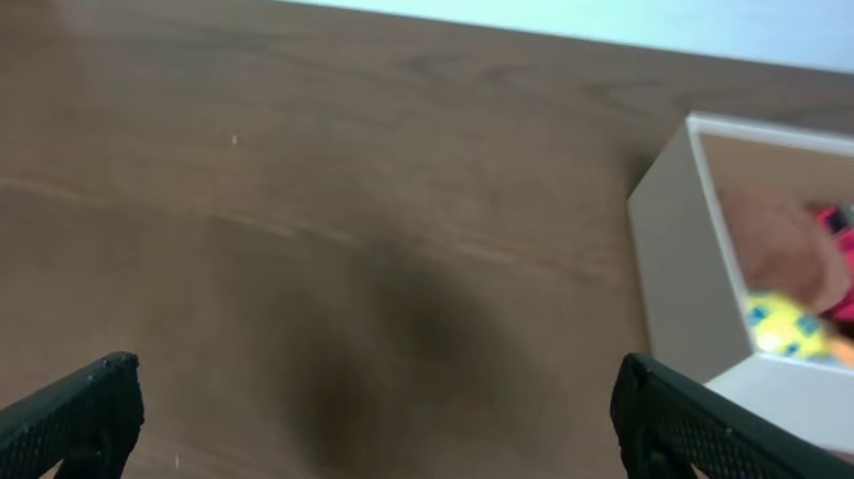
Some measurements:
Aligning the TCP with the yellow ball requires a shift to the right.
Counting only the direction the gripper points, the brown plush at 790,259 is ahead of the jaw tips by 19.0 centimetres.
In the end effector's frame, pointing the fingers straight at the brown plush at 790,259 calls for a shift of 26.3 centimetres right and 9.2 centimetres down.
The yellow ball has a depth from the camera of 27.2 centimetres.
